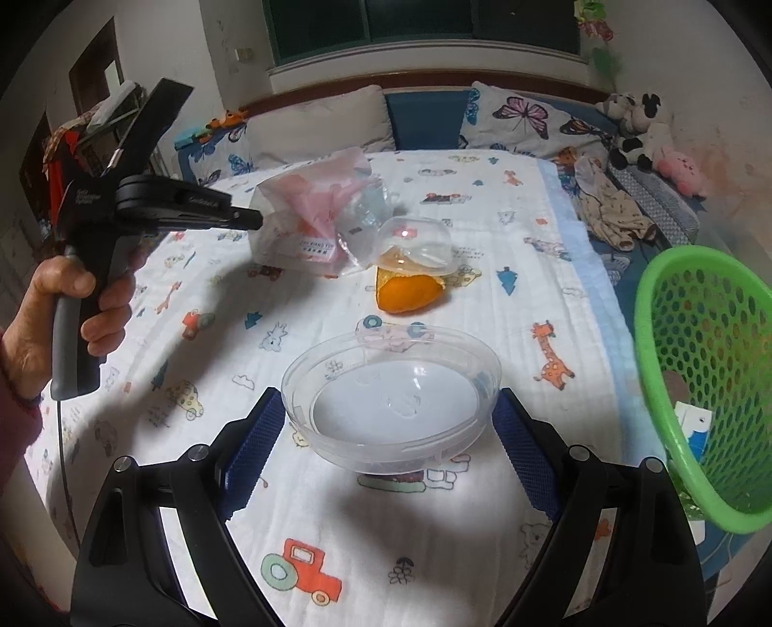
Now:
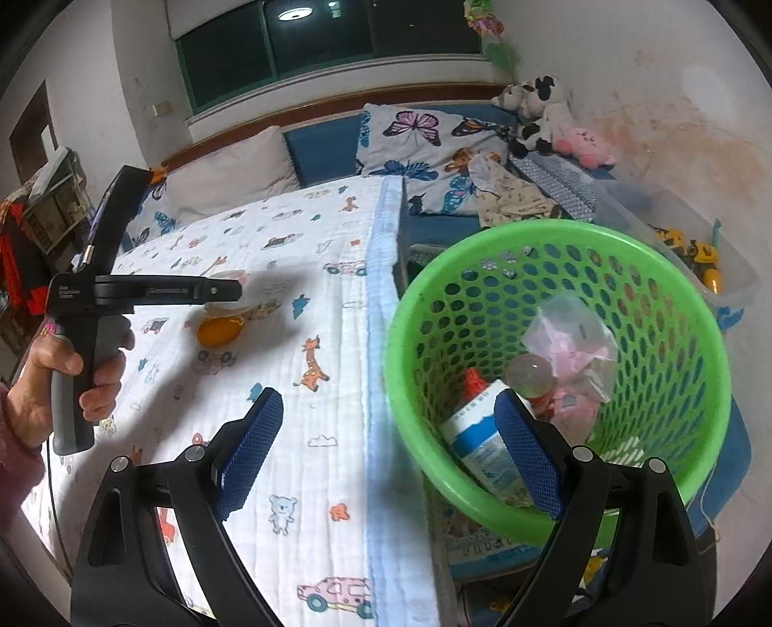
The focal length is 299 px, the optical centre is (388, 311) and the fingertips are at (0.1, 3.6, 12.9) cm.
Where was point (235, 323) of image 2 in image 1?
[436, 287]
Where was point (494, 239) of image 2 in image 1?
[686, 259]
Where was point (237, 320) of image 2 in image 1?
[439, 284]
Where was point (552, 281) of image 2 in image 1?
[703, 307]
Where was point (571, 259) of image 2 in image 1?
[723, 291]
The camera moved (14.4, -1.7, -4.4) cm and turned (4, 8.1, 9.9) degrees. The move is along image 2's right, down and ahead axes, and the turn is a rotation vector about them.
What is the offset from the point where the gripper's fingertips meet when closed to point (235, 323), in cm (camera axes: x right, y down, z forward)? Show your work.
Same point in image 1: (436, 287)
Lens distortion: too large to triangulate
Depth by eye ≈ 24.6 cm
Right of the camera ≈ -13.9 cm
Down from the camera ≈ 1.1 cm
From the fingertips = (right, down, depth) - fingertips = (-13.9, 1.1, 24.6) - (0.1, 3.6, 12.9) = (-14.0, -2.5, 11.7) cm
Between the fingers? no
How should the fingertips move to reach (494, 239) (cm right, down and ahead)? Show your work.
Same point in image 1: (686, 259)
Lens distortion: too large to triangulate
Depth by eye ≈ 25.3 cm
Right of the camera ≈ 9.6 cm
Down from the camera ≈ -6.5 cm
From the fingertips = (right, down, depth) - fingertips = (9.6, -6.5, 25.3) - (0.1, 3.6, 12.9) = (9.5, -10.1, 12.4) cm
Between the fingers? no
